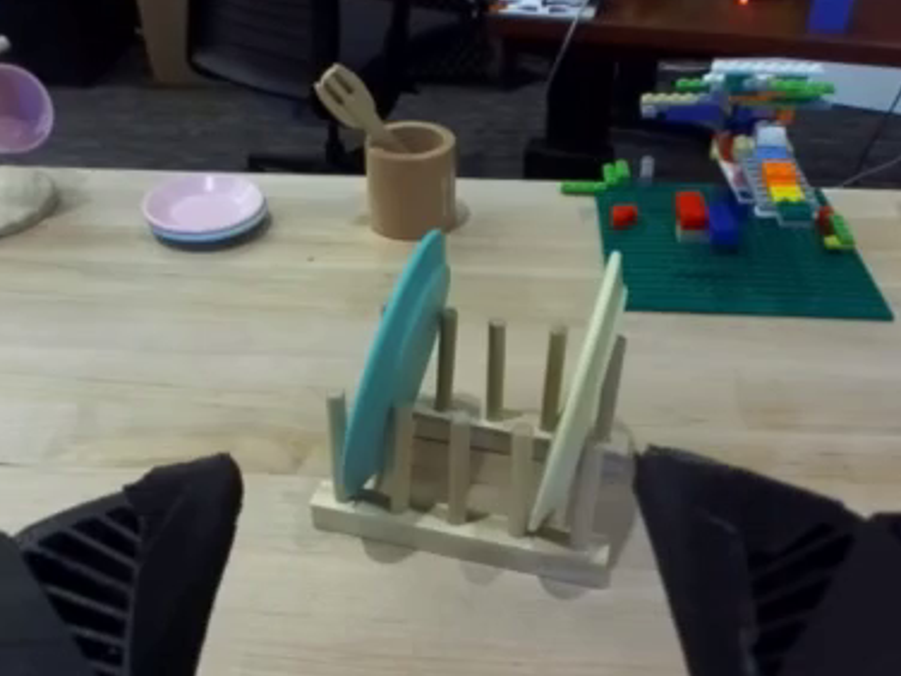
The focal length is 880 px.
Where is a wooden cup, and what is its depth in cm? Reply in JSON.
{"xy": [408, 176], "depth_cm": 54.4}
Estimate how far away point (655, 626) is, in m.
0.341
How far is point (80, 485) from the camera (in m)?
0.401
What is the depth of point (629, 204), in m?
0.600
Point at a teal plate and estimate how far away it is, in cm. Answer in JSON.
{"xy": [418, 298], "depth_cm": 32.4}
